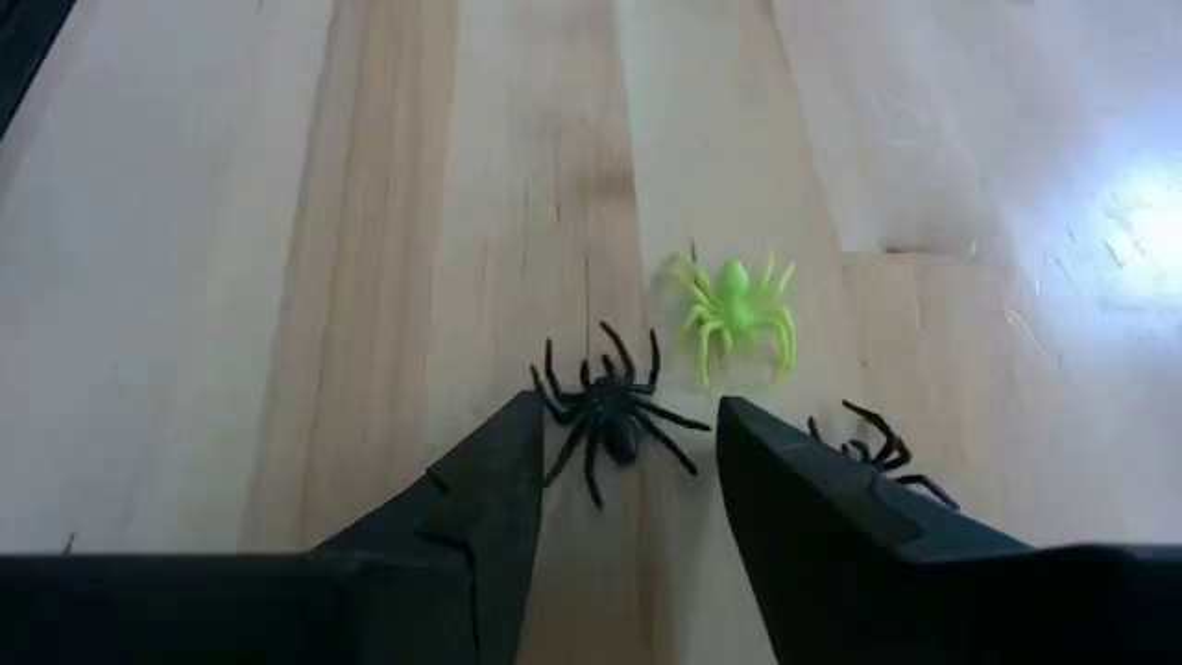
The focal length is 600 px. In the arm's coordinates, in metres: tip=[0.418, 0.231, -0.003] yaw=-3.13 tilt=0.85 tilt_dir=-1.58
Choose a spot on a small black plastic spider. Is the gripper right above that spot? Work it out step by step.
Small black plastic spider: at (610, 411)
Where the gripper would land: (644, 433)
Error right in the image: about -0.007 m
Error up in the image: about 0.004 m
Image right, in the arm's axes = (cos(yaw), sin(yaw)) = (cos(-3.13), sin(-3.13)) = (-1.000, -0.012)
Image up, in the arm's axes = (-sin(yaw), cos(yaw)) = (0.012, -1.000)
Move = error right * image right + error up * image up = -0.007 * (-1.000, -0.012) + 0.004 * (0.012, -1.000) = (0.007, -0.004) m
New position = tip + move = (0.418, 0.231) + (0.007, -0.004) = (0.425, 0.227) m
Length of the move = sqrt(0.007^2 + (-0.004)^2) = 0.008 m
Lined up (within 0.02 m)? 0.008 < 0.02, so yes
